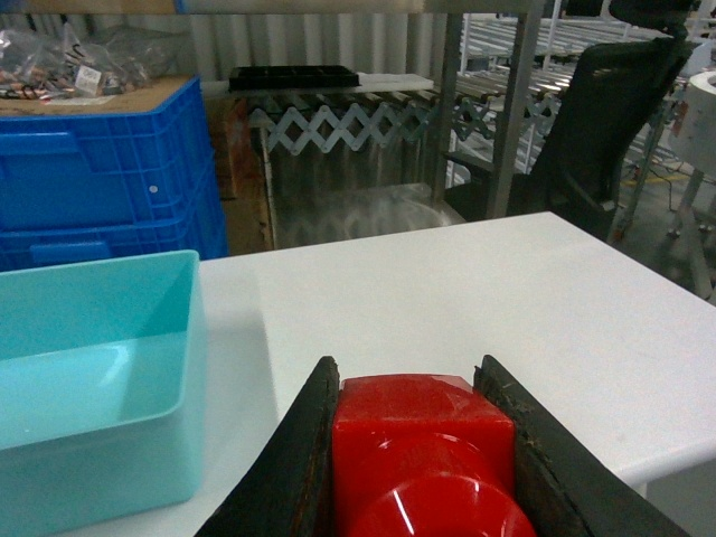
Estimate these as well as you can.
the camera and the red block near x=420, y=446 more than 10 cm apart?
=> nope
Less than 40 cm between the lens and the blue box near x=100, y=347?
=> nope
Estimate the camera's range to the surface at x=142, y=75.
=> 83.2 cm
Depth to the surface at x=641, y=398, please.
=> 44.8 cm
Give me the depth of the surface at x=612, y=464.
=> 38.3 cm
